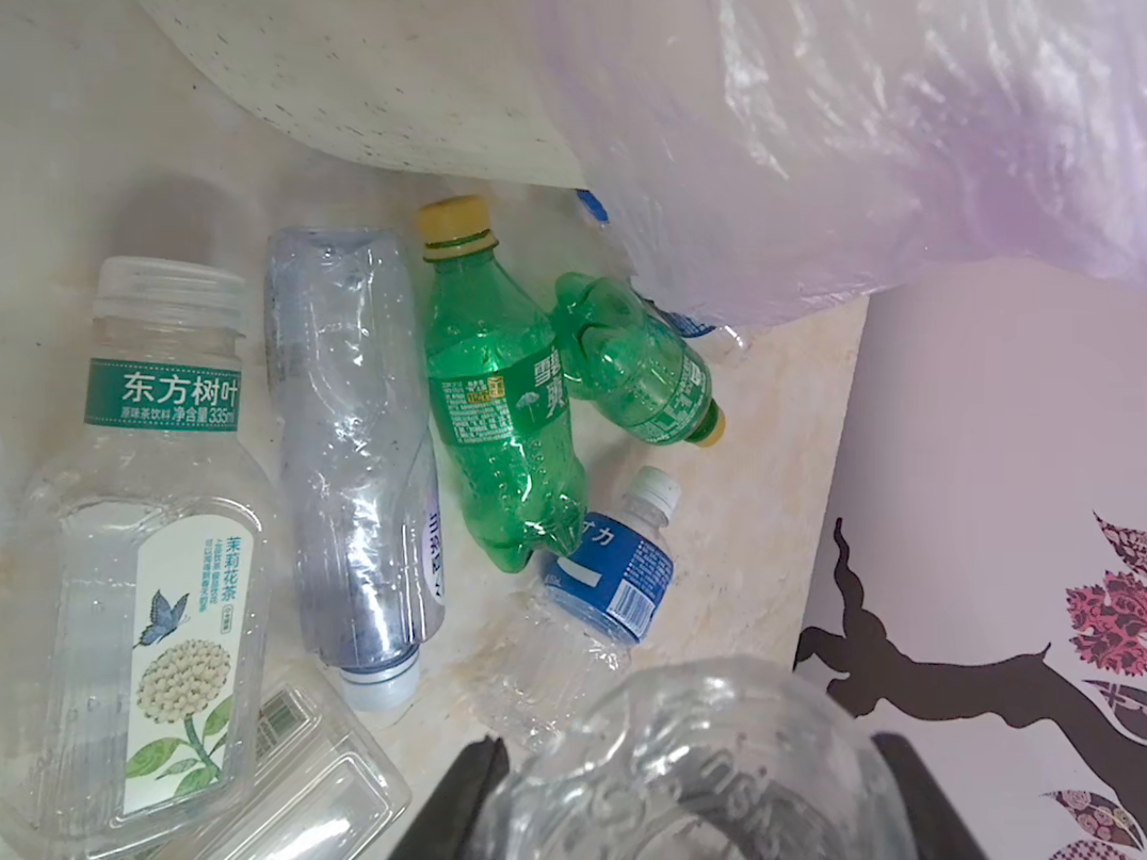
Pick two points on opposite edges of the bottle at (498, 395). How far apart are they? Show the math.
True size: about 15.6 cm
Opposite edges: (458, 197), (531, 555)
Size in pixels = sqrt((531 - 458)^2 + (555 - 197)^2) = 365 px
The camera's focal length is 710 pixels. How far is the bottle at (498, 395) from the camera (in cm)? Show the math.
Distance from the camera = focal length * true size / size in pixels = 710 * 15.6 / 365 = 30.3 cm
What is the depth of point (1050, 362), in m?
0.733
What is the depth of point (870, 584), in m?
0.787
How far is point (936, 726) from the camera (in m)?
0.724
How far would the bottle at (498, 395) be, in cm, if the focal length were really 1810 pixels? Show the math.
Distance from the camera = focal length * true size / size in pixels = 1810 * 15.6 / 365 = 77.4 cm
